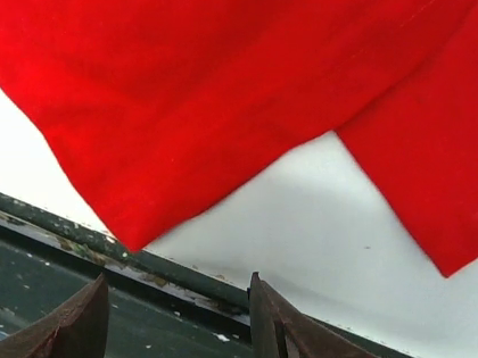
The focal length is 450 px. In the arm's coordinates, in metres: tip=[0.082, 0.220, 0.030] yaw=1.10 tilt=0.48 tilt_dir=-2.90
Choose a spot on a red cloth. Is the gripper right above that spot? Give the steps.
Red cloth: pixel (166, 76)
Going straight down, the gripper lands at: (195, 264)
Offset right in the image ~ -0.006 m
Offset up in the image ~ 0.067 m
Image right, in the arm's axes = (cos(yaw), sin(yaw)) = (cos(1.10), sin(1.10)) = (0.454, 0.891)
Image up, in the arm's axes = (-sin(yaw), cos(yaw)) = (-0.891, 0.454)
Move = offset right * image right + offset up * image up = -0.006 * (0.454, 0.891) + 0.067 * (-0.891, 0.454) = (-0.062, 0.025) m
Goal = tip + move = (0.082, 0.220) + (-0.062, 0.025) = (0.020, 0.245) m
Length of the move = sqrt((-0.062)**2 + 0.025**2) = 0.067 m
Lined up (within 0.02 m)? 0.067 >= 0.02, so no
